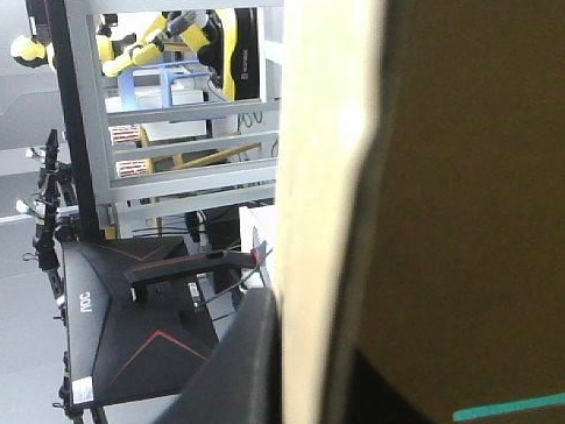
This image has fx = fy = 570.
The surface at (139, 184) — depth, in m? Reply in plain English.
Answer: The estimated depth of the surface at (139, 184) from the camera is 2.004 metres.
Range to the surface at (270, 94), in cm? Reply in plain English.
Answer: The distance between the lens and the surface at (270, 94) is 320.6 centimetres.
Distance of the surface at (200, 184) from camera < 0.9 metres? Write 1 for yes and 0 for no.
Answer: 0
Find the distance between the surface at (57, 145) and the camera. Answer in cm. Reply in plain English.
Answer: From the lens, the surface at (57, 145) is about 255.6 centimetres away.
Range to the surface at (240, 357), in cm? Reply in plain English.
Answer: Measured from the camera, the surface at (240, 357) is 9.0 centimetres away.
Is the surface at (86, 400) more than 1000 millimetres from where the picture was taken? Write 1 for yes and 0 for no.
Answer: 1
